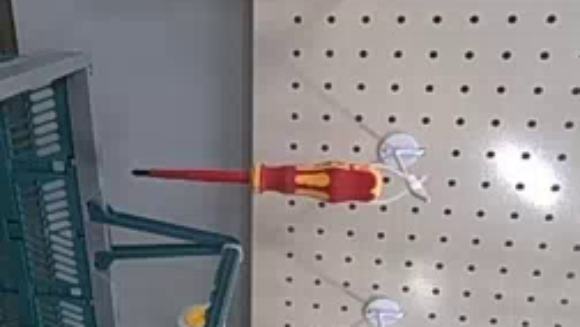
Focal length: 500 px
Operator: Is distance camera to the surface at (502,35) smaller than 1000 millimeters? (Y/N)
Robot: Y
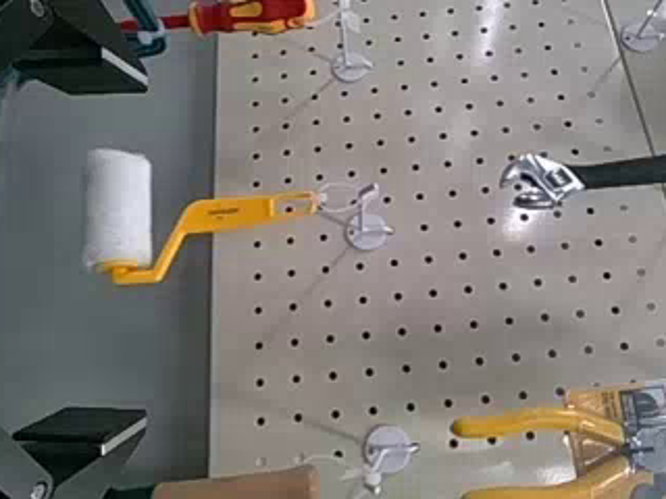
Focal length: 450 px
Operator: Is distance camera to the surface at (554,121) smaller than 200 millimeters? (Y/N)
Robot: N
